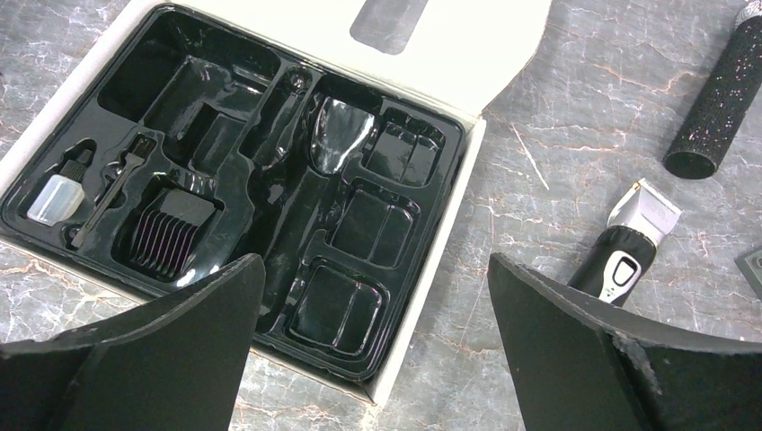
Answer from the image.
1. Left or right: which direction should I push the black-and-silver clipper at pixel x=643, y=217 to close its gap with the photo's centre line?
left
2. Would cropping away the right half of this picture keep the black-and-silver clipper in view?
no
